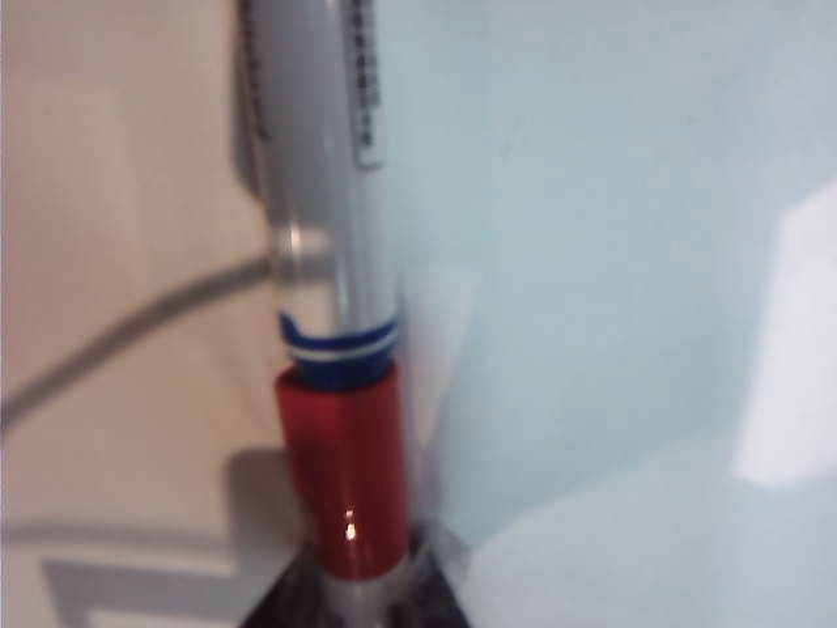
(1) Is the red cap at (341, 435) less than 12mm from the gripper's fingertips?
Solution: no
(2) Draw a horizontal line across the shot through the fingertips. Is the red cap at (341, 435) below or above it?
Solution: above
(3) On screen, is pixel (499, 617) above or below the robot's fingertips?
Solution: below
